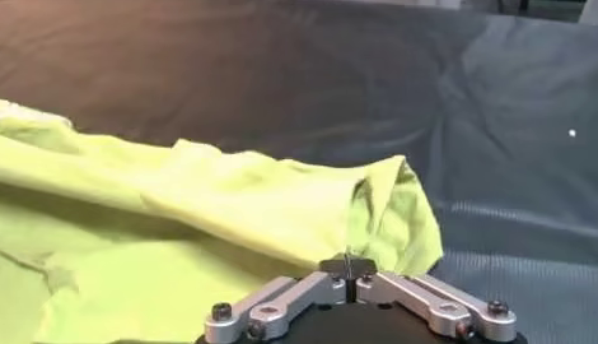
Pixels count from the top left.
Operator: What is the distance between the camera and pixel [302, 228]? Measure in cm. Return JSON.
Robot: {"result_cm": 27.1}
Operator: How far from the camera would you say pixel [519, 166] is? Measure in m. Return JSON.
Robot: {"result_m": 0.319}
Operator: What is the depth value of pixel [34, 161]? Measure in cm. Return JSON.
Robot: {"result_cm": 31.6}
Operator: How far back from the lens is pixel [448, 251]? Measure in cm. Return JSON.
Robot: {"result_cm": 27.7}
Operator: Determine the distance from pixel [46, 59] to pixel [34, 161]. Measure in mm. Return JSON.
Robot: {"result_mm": 256}
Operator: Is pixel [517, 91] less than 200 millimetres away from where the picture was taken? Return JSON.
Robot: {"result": false}
